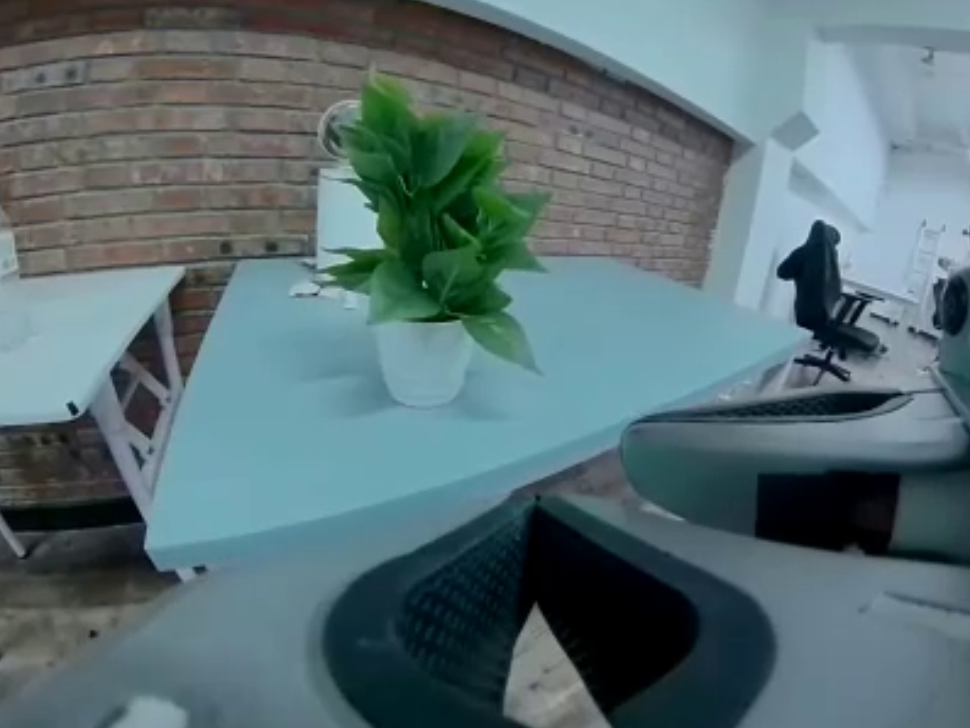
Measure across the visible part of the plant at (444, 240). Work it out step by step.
Actual size ≈ 16.0 cm
Endpoints: (420, 323), (480, 124)
Apparent size = √((480 - 420)² + (323 - 124)²) = 208 px
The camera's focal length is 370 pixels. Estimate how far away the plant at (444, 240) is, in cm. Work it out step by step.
Distance from the camera = focal length · actual size / apparent size = 370 · 16.0 / 208 = 28.5 cm
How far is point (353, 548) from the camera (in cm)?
7.4
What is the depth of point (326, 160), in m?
0.763
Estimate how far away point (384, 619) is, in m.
0.050
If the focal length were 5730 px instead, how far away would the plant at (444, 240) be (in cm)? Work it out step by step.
Distance from the camera = focal length · actual size / apparent size = 5730 · 16.0 / 208 = 440.8 cm
